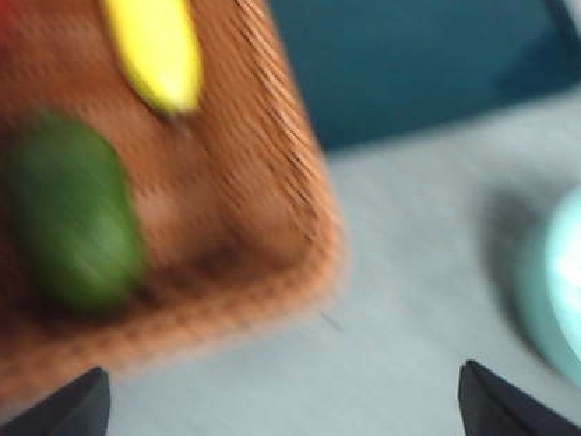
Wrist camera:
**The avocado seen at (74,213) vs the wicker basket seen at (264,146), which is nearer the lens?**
the avocado

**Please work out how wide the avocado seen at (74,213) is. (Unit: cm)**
5.1 centimetres

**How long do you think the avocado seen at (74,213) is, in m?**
0.089 metres

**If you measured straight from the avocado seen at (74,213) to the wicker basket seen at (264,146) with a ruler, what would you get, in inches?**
3.8 inches

